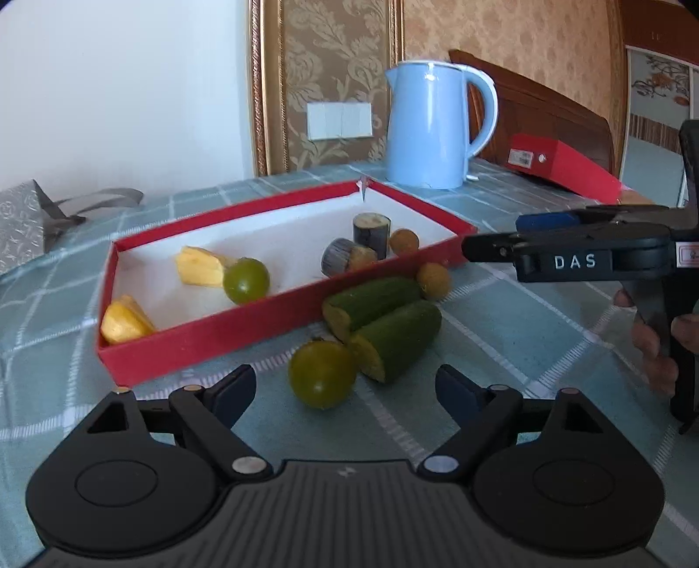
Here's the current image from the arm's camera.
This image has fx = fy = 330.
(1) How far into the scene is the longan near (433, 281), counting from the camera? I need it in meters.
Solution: 0.237 metres
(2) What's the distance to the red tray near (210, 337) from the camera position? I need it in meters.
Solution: 0.180 metres
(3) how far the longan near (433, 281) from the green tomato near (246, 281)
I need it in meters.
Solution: 0.135 metres
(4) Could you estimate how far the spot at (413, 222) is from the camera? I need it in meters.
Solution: 0.354 metres
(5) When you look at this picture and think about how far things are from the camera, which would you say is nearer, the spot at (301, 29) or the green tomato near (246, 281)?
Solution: the green tomato near (246, 281)
